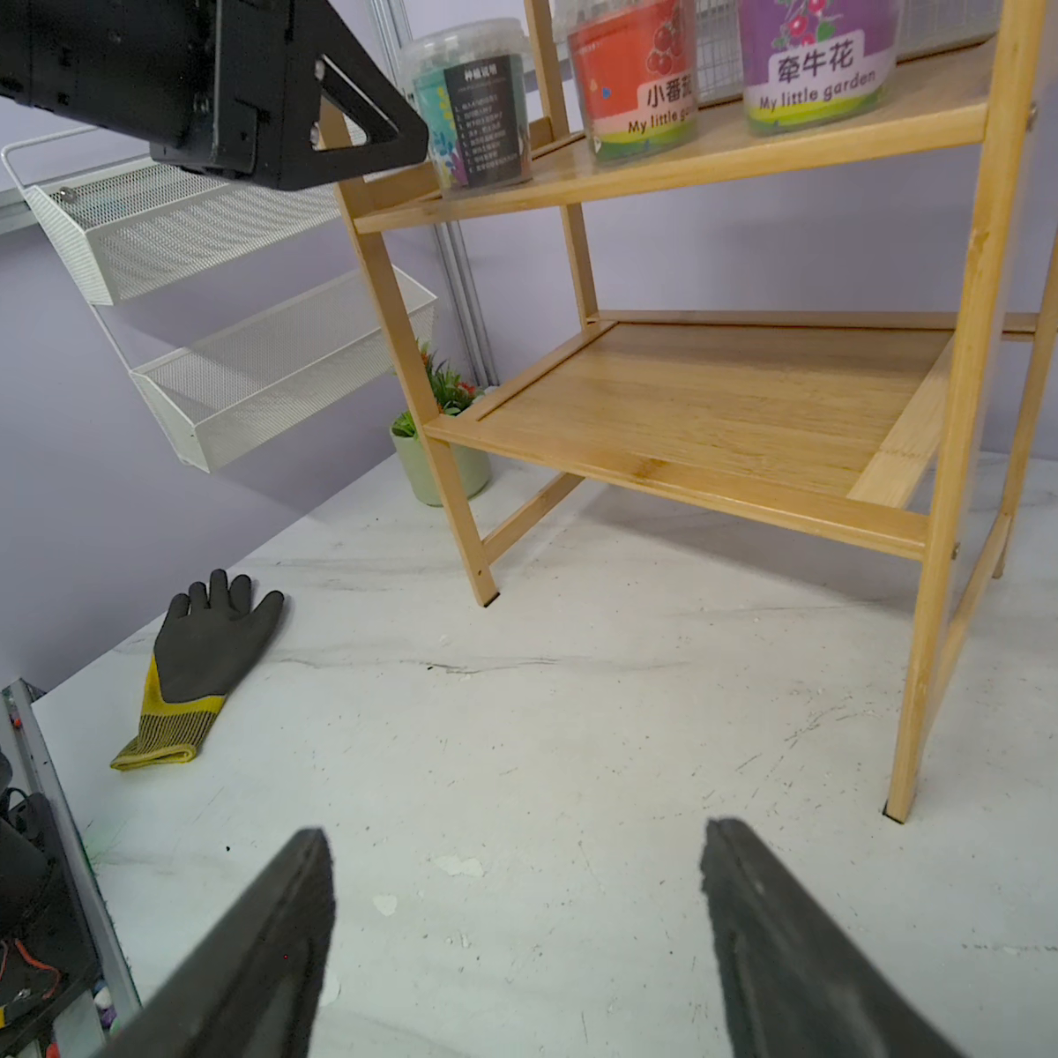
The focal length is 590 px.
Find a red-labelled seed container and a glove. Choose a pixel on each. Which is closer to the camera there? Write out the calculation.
Red-labelled seed container: at (632, 38), depth ~ 25.7 cm
Glove: at (215, 633), depth ~ 59.2 cm
Depths: 25.7 < 59.2
Closer: red-labelled seed container
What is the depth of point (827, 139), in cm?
18.5
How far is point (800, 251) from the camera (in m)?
0.598
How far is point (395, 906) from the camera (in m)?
0.357
